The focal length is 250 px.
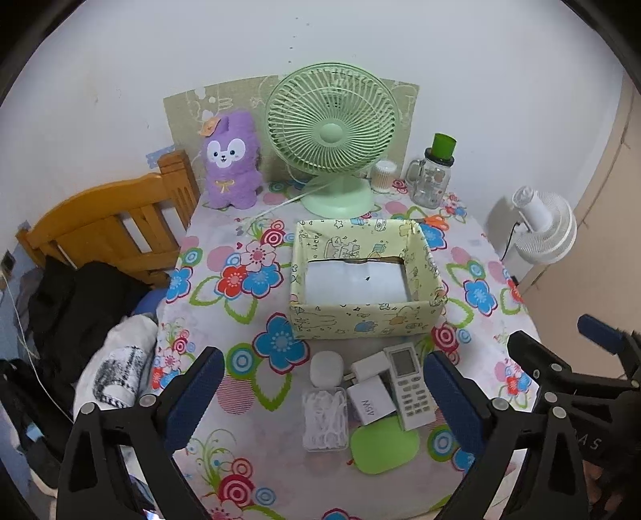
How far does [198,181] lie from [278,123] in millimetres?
358

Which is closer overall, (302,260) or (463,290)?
(302,260)

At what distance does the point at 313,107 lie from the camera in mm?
295

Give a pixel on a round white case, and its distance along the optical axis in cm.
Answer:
[327, 368], 31.8 cm

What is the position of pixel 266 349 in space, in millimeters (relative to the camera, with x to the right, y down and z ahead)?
(-84, 103, 349)

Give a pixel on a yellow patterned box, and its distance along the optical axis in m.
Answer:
[366,322], 0.305 m

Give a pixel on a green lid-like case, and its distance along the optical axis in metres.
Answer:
(384,446), 0.260 metres

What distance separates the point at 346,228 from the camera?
37.6cm

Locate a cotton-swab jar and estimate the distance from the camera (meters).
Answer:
(382, 176), 0.553 meters

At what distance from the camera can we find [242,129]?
0.44m

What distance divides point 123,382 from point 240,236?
436 millimetres

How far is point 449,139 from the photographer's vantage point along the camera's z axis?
0.43 meters

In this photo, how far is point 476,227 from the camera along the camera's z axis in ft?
1.75

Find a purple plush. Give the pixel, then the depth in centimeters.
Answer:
(230,160), 45.5 centimeters

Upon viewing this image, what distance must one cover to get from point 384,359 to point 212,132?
1.799 feet

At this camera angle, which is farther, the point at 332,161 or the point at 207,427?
the point at 332,161

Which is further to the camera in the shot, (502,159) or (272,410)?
(502,159)

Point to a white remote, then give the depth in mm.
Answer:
(409,385), 289 mm

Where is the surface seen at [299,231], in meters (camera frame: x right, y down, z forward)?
(-0.035, -0.071, 0.359)

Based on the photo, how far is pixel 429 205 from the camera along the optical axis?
1.810ft

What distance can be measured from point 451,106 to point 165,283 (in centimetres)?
110.9

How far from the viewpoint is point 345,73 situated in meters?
0.26

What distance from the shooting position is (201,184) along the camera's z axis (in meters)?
0.57
